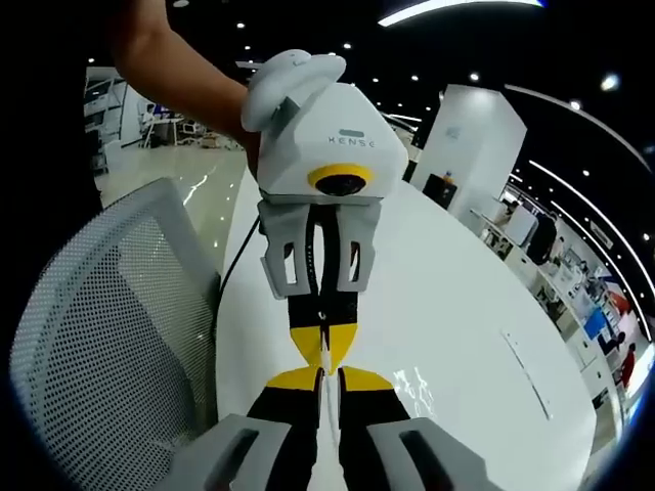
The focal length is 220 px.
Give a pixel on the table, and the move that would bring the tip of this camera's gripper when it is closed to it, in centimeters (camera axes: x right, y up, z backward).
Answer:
(460,296), offset (31.2, -2.1, -32.9)

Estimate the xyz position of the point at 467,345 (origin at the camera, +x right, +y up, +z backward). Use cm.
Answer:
(26.3, -15.2, -32.7)

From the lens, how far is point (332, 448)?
15.8cm

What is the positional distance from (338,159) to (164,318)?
235 mm

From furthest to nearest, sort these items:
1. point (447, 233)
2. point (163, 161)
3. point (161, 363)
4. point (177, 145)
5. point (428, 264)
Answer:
point (177, 145)
point (163, 161)
point (447, 233)
point (428, 264)
point (161, 363)

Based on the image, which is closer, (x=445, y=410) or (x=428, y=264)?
(x=445, y=410)

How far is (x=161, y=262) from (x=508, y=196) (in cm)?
678.3

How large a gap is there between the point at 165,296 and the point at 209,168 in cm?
357.8

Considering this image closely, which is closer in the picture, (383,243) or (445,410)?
(445,410)

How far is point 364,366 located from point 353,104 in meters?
0.268

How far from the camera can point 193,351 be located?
0.203 m

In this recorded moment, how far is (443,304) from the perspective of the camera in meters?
0.409

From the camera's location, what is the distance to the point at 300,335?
0.153 m

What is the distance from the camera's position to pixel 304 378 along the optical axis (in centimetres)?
9.1

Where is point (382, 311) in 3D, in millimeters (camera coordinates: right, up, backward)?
(89, -76, -342)

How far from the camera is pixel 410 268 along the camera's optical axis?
1.582ft

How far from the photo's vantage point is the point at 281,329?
0.857 feet

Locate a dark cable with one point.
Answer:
(241,252)

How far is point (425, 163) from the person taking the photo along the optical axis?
2.603m
